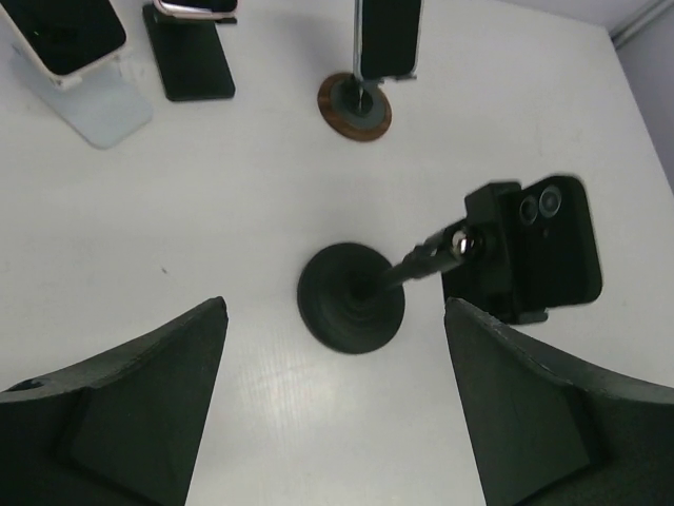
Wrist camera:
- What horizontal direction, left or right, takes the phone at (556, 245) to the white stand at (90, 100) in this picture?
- left
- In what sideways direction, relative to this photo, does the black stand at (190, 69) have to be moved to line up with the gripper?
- right
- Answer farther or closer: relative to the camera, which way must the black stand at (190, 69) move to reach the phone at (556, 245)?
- closer
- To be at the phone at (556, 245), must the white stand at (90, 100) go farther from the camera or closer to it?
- closer
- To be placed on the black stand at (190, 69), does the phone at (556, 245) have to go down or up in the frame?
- up
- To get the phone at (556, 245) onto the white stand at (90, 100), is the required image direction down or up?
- up
